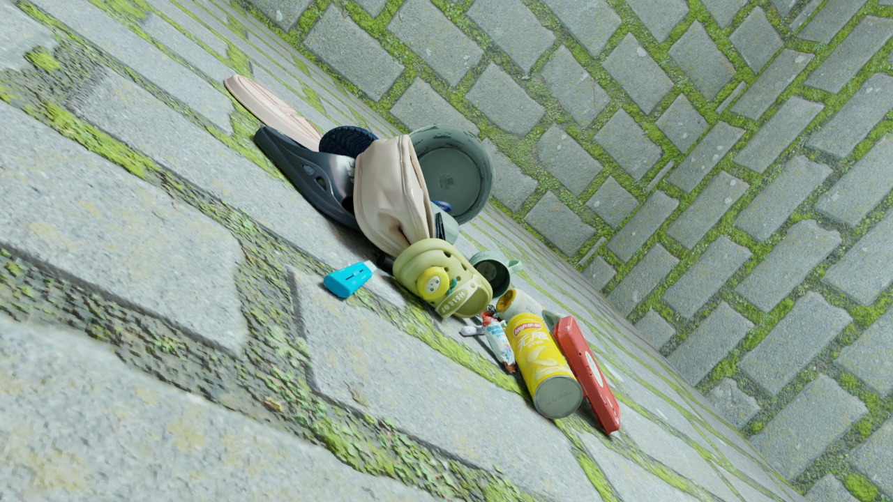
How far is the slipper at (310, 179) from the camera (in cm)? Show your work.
Edge pixels: (256, 132), (359, 230)
Real size parallel to the image plane ≈ 22.3 cm
Apparent size = √((359 - 256)² + (230 - 132)²) = 142 px
Focal length ≈ 640 px
Depth = focal length · real size / apparent size = 640 · 22.3 / 142 = 100.5 cm
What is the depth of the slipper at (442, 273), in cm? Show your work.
Edge pixels: (408, 247), (485, 309)
Real size parallel to the image plane ≈ 14.5 cm
Apparent size = √((485 - 408)² + (309 - 247)²) = 99 px
Depth = focal length · real size / apparent size = 640 · 14.5 / 99 = 93.7 cm
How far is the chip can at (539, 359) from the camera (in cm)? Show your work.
Edge pixels: (515, 314), (566, 416)
Real size parallel to the image plane ≈ 17.4 cm
Apparent size = √((566 - 515)² + (416 - 314)²) = 114 px
Depth = focal length · real size / apparent size = 640 · 17.4 / 114 = 97.7 cm
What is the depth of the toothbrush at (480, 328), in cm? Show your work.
Edge pixels: (459, 332), (506, 325)
Real size parallel to the image plane ≈ 7.5 cm
Apparent size = √((506 - 459)² + (332 - 325)²) = 48 px
Depth = focal length · real size / apparent size = 640 · 7.5 / 48 = 100.0 cm
